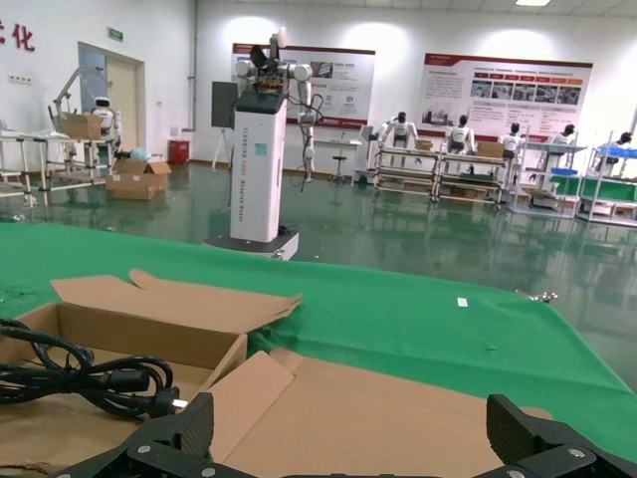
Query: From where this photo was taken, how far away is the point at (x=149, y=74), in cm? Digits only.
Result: 622.3
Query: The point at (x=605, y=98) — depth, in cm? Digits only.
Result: 554.3
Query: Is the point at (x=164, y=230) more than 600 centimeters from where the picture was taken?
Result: No
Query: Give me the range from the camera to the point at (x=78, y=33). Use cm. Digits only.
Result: 512.1
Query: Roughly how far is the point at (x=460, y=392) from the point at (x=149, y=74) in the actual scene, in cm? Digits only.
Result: 707.7
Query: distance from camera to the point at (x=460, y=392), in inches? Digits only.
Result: 17.4
